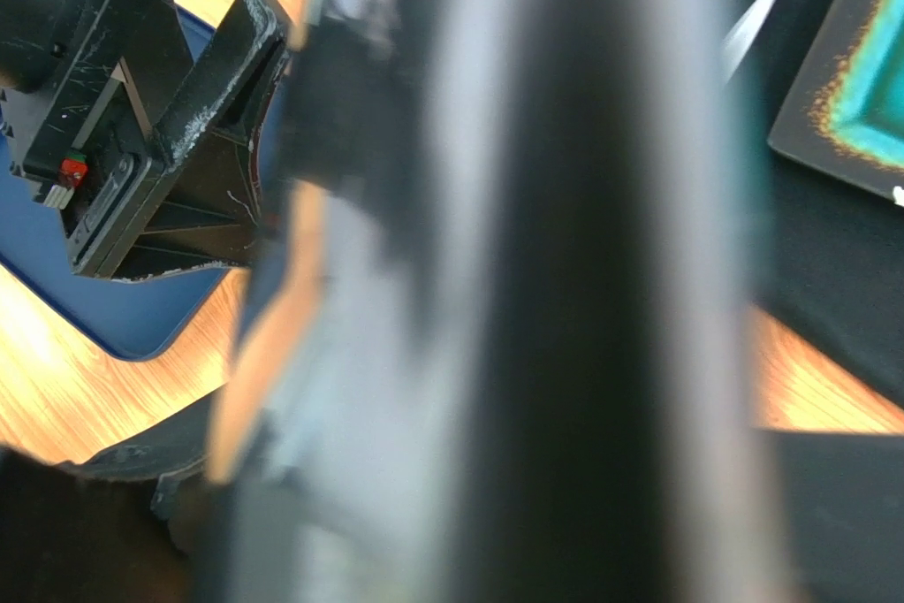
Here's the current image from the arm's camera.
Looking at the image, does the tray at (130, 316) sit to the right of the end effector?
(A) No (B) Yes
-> (A) No
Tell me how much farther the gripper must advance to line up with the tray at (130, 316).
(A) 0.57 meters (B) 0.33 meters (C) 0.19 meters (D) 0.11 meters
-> (D) 0.11 meters
